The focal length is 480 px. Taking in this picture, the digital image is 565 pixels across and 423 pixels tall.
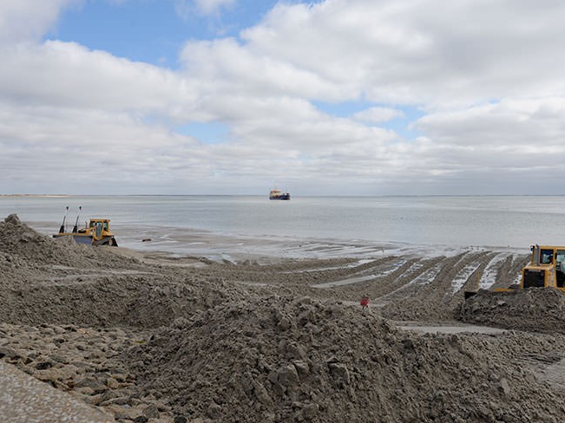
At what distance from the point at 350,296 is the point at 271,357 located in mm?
10606

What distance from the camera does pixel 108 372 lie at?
253 inches

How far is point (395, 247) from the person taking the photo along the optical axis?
3132 centimetres

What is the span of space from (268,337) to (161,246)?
89.1ft

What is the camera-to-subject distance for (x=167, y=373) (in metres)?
6.20

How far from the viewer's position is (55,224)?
5072cm

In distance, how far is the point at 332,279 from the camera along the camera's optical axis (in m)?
19.8

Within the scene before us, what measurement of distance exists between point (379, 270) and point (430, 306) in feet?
24.6

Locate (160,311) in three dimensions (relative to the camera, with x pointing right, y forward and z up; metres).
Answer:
(-2.66, 10.67, -2.21)

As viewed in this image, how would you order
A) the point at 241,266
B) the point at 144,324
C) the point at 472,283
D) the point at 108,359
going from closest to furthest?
the point at 108,359 → the point at 144,324 → the point at 472,283 → the point at 241,266

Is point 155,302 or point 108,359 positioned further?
point 155,302

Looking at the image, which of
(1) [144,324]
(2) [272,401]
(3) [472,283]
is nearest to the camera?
(2) [272,401]

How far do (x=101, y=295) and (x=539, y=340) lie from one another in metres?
9.69

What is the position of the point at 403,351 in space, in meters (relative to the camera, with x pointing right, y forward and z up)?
(1.53, 5.97, -1.78)

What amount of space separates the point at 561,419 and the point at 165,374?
476 cm

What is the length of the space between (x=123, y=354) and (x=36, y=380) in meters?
2.00

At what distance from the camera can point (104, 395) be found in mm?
5352

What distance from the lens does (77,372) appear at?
6.21 meters

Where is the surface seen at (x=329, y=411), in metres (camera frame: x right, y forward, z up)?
(0.51, 5.11, -2.16)

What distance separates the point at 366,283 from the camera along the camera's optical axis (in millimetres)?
18525

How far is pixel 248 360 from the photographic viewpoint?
18.9 ft

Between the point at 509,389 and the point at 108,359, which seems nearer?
the point at 509,389

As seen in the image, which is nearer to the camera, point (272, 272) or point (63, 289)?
point (63, 289)
